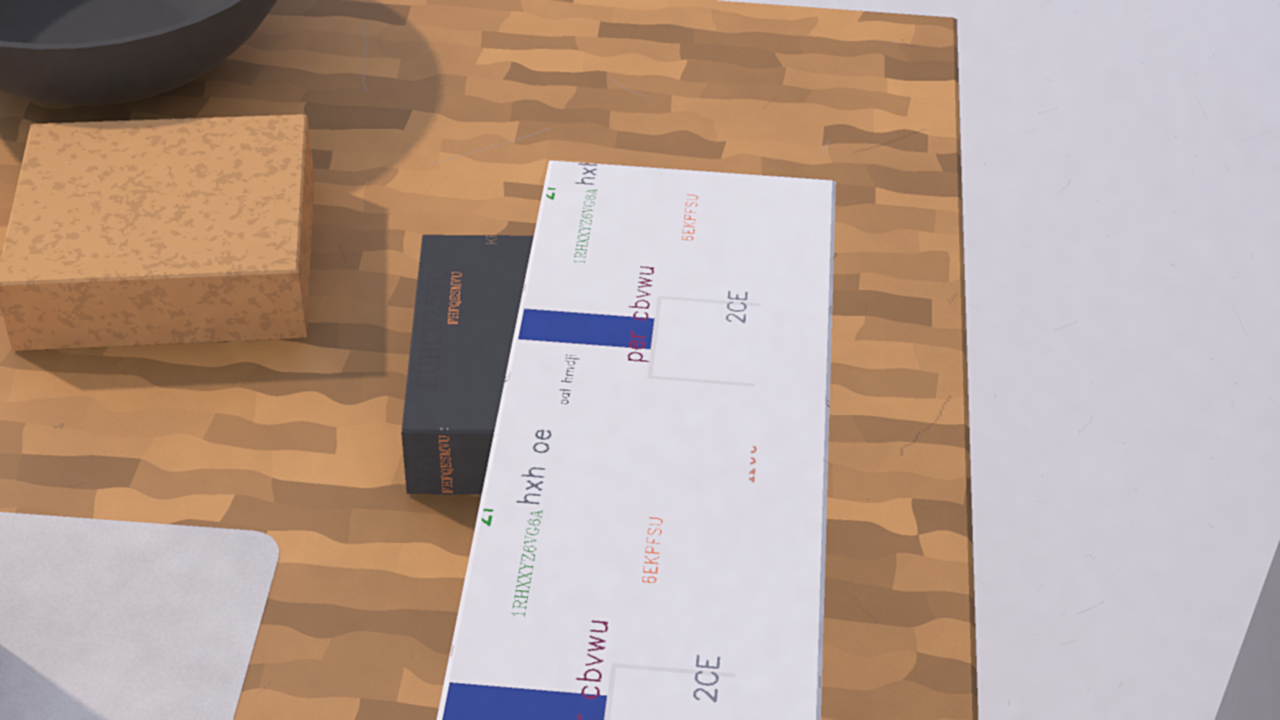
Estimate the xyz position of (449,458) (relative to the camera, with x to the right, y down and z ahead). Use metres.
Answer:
(-0.056, 0.029, 0.578)

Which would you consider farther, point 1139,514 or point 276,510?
point 1139,514

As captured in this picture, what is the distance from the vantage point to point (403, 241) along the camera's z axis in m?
0.674

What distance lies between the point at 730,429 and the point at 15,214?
371 mm

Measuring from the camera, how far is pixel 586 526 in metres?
0.323

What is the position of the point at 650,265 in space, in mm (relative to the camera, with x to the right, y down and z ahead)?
(2, -18, 371)

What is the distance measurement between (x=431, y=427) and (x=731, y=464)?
0.250m

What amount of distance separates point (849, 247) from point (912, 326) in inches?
1.71

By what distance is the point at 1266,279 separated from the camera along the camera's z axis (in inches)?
75.28

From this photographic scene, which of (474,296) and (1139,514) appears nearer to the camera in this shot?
(474,296)

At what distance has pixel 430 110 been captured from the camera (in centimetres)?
72.9

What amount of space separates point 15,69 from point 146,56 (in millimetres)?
44

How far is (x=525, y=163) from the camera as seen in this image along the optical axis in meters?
0.707

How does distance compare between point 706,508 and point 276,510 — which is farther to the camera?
point 276,510

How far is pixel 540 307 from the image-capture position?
1.185 feet

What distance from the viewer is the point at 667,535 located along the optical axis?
321mm

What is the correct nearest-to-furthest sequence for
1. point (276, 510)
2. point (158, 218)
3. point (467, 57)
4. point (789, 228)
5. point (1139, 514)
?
1. point (789, 228)
2. point (276, 510)
3. point (158, 218)
4. point (467, 57)
5. point (1139, 514)

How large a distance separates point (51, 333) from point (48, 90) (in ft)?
0.345

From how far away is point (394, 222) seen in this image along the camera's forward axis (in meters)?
0.682

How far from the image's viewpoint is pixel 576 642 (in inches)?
12.01

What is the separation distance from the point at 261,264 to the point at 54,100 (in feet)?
0.436

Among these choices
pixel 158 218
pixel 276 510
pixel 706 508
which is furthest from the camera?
pixel 158 218

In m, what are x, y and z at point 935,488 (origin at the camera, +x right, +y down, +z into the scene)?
(0.089, 0.039, 0.595)
